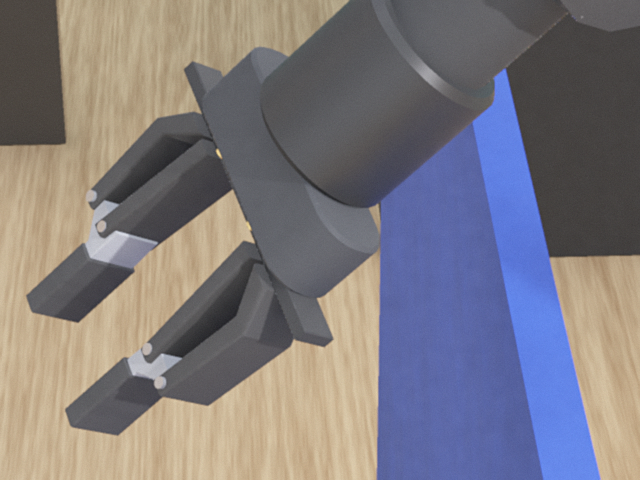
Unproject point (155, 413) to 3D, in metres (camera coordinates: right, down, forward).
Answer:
(-0.181, 0.191, 2.513)

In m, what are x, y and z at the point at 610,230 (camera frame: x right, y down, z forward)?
(0.352, -0.012, 2.759)

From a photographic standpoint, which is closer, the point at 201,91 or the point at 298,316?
the point at 298,316

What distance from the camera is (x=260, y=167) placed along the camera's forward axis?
818 mm

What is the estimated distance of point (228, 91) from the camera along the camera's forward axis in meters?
0.837

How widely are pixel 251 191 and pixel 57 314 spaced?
0.122 m

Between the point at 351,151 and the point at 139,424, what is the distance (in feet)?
5.692

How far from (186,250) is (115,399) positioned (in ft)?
6.363

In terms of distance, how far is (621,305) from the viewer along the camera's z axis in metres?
2.693

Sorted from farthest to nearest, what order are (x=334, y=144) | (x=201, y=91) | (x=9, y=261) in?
(x=9, y=261), (x=201, y=91), (x=334, y=144)

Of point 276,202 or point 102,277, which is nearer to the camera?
point 276,202

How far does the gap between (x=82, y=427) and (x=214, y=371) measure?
68 millimetres

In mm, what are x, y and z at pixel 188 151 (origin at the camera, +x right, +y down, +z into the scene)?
(-49, -33, 848)

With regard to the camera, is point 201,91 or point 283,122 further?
point 201,91

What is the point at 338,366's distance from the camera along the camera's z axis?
2.588m

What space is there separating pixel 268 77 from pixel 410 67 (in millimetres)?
66

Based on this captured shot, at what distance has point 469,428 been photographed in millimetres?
1059

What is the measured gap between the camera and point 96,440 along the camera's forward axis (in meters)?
2.472

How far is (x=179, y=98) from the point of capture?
3121 millimetres

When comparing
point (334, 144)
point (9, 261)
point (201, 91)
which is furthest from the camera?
point (9, 261)

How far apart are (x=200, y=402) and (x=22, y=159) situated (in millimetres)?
2168

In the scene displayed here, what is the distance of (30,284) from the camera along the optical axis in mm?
2731

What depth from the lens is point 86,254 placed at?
0.877 meters
